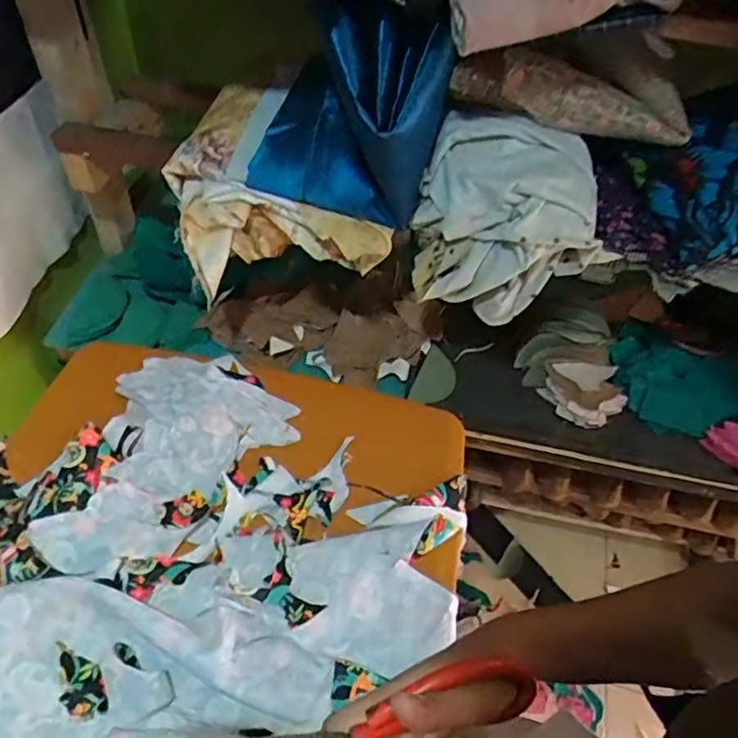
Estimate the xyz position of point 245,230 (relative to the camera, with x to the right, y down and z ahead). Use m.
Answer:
(-0.135, -0.152, 0.685)

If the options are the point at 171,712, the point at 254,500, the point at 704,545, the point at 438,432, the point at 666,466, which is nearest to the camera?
the point at 171,712

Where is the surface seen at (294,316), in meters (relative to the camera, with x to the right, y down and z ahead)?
(-0.106, -0.076, 0.892)

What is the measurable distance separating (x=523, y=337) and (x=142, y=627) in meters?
0.596

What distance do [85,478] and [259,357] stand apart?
31.3cm

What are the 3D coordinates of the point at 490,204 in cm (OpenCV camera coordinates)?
(12.1, -16.4, 61.8)

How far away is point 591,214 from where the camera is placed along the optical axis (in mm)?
620

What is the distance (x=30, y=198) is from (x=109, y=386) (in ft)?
1.139

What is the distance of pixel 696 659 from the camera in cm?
37.8

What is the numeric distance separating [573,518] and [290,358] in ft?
2.196

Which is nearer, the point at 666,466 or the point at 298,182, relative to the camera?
the point at 298,182

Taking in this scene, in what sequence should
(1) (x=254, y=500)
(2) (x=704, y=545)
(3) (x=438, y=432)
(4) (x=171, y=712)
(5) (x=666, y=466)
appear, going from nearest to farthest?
(4) (x=171, y=712) → (1) (x=254, y=500) → (3) (x=438, y=432) → (5) (x=666, y=466) → (2) (x=704, y=545)

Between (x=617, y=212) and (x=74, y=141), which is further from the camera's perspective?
(x=74, y=141)

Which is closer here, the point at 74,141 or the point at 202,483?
the point at 202,483

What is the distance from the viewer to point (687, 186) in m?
0.626

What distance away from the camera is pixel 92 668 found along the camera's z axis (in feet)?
1.691

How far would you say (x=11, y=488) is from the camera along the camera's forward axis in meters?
0.622

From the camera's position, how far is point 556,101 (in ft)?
2.030

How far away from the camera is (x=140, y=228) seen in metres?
0.980

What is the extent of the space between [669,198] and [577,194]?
4.09 inches

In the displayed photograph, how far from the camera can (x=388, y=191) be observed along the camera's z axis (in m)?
0.628

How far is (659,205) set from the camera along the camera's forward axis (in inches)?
25.03

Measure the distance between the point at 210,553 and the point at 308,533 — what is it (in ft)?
0.307
